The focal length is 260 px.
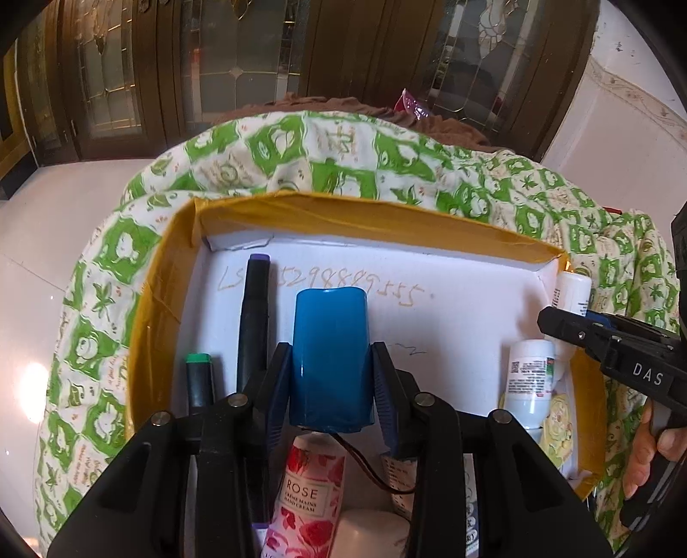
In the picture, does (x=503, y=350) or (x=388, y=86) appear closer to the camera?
(x=503, y=350)

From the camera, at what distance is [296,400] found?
0.10 m

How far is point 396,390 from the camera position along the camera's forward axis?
0.273ft

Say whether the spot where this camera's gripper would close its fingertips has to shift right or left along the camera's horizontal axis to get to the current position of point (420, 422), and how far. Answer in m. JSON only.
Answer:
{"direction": "right", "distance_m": 0.028}

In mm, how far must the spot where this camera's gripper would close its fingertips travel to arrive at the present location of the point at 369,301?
42

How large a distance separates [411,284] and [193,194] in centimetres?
15.5

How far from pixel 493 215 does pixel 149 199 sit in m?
0.28

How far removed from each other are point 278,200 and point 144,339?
0.10 meters

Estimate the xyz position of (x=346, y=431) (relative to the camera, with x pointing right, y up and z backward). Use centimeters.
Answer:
(0.7, -6.3, -9.9)

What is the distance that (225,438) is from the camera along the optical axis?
0.06 meters

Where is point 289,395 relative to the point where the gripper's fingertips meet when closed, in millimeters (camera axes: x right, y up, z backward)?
(-17, -13, 26)

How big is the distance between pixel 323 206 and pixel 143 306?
0.10 meters

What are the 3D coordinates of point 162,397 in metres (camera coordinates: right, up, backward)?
(-0.076, -0.052, -0.094)

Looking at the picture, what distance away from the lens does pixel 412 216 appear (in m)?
0.15

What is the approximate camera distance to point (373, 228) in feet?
0.52

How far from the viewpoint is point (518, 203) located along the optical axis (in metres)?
0.21

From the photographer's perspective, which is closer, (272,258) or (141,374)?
(141,374)

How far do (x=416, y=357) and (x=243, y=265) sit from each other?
116mm

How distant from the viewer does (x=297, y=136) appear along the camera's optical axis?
149mm

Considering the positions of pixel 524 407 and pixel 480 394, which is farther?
pixel 480 394

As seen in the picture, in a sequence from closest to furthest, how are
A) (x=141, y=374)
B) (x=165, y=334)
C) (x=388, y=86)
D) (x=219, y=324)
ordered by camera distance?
(x=141, y=374) < (x=165, y=334) < (x=219, y=324) < (x=388, y=86)

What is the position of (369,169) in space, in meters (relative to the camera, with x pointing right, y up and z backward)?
(0.025, 0.072, -0.159)

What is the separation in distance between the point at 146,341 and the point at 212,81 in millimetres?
1129

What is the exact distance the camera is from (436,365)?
0.15 m

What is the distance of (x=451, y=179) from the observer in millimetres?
190

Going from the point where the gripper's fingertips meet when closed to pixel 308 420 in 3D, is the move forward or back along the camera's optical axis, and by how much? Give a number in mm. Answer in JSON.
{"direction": "back", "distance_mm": 31}

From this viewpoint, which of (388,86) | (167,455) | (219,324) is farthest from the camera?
(388,86)
